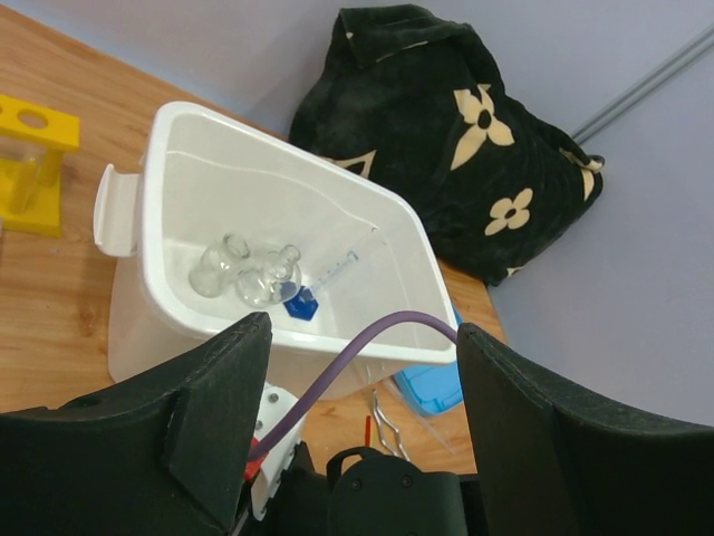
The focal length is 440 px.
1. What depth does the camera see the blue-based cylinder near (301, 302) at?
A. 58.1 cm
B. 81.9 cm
A
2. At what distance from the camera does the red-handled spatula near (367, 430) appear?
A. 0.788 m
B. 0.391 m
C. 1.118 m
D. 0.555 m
D
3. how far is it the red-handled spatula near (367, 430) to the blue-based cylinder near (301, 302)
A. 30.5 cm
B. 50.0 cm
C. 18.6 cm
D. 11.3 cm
C
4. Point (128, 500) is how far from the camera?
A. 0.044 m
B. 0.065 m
B
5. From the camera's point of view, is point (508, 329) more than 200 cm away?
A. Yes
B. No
B
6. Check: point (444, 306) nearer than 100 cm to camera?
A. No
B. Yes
B
